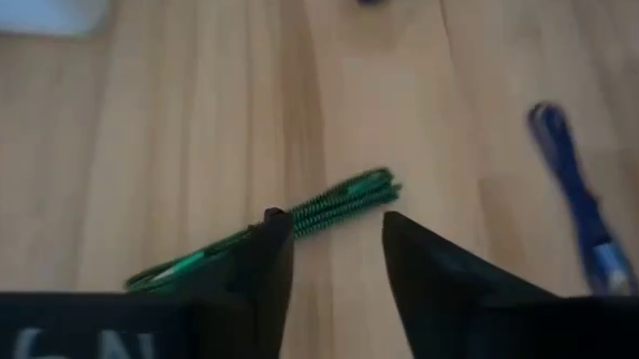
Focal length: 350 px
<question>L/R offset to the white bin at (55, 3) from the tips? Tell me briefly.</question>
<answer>16.7 cm left or so.</answer>
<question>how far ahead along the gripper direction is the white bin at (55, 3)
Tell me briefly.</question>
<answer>Roughly 13.2 cm.</answer>
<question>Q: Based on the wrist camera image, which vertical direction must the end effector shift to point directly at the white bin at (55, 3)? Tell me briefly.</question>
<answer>Should be up.</answer>
